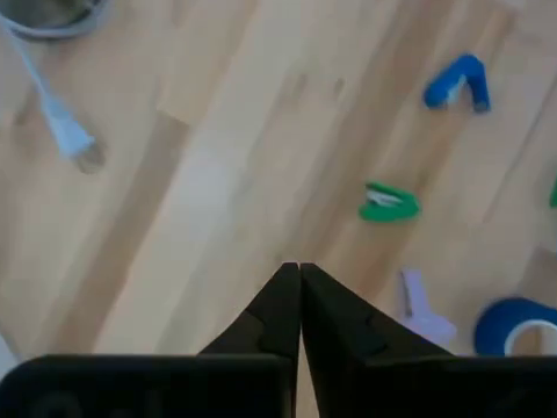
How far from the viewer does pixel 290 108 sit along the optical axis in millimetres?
279

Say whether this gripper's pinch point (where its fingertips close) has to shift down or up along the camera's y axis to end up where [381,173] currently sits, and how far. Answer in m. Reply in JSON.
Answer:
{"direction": "up", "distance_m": 0.046}

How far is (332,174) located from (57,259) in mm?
219

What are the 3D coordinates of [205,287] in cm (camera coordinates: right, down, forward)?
(-5.5, 5.9, 28.1)

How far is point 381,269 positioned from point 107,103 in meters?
0.240

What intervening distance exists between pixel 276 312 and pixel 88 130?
265mm

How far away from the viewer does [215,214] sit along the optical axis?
0.920 ft

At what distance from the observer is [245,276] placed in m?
0.281

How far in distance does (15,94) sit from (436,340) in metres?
0.350

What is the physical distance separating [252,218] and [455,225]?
0.149 metres

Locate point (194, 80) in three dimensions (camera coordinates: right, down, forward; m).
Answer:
(-0.063, -0.096, 0.279)

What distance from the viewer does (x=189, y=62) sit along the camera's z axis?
0.915 feet

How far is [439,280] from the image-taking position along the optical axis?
28.0 cm

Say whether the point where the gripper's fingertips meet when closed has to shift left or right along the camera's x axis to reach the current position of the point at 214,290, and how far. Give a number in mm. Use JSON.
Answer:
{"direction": "left", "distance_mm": 55}

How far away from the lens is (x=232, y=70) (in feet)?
0.914

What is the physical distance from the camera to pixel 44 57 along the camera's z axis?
27.9cm

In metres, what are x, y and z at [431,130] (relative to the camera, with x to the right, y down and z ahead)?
(0.111, -0.057, 0.278)

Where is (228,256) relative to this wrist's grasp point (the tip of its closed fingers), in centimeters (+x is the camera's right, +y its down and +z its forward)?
(-4.4, 1.5, 17.1)

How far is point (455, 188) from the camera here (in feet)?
0.914

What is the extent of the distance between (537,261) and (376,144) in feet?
0.479

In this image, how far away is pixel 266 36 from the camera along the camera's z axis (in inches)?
10.95

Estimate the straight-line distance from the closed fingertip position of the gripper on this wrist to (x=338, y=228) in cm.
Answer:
17.5
